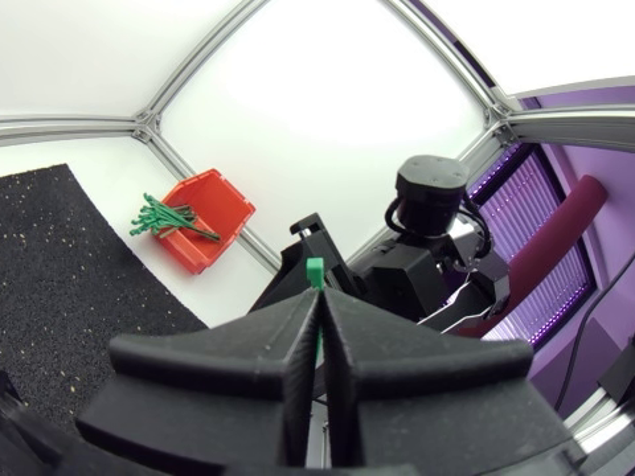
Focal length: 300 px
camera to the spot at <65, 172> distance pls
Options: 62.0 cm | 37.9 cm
37.9 cm

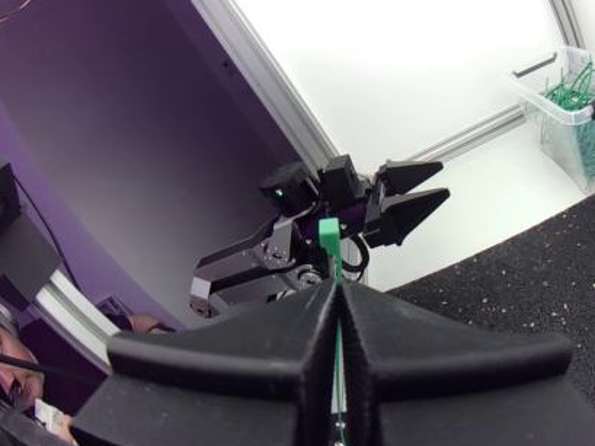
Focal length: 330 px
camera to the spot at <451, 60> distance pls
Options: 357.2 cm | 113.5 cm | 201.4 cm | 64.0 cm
64.0 cm

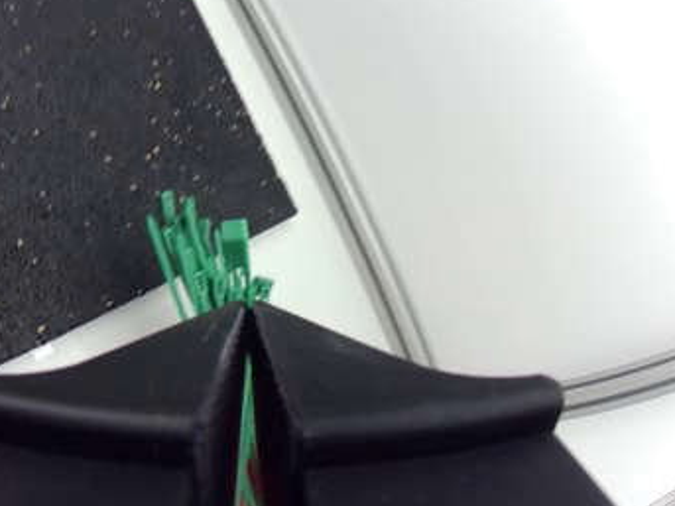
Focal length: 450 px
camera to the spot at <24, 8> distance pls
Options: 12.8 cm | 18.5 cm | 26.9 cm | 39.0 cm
26.9 cm

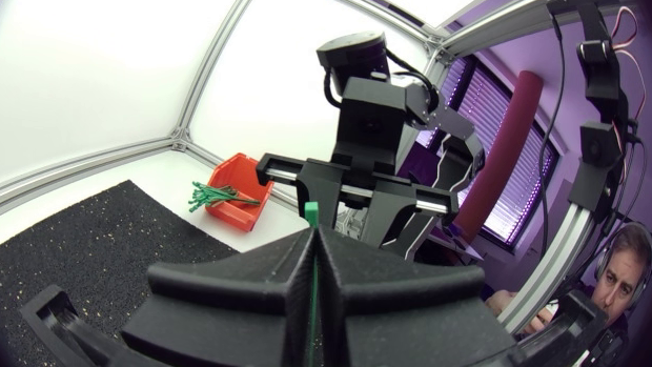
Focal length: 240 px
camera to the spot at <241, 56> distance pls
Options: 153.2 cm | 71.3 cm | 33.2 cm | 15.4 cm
71.3 cm

